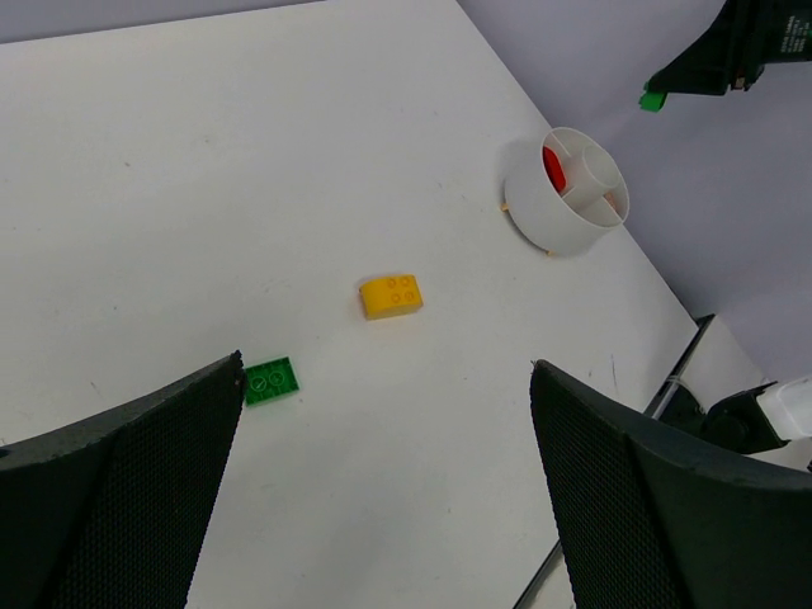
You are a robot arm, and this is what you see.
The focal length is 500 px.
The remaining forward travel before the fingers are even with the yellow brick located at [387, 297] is 237 mm.
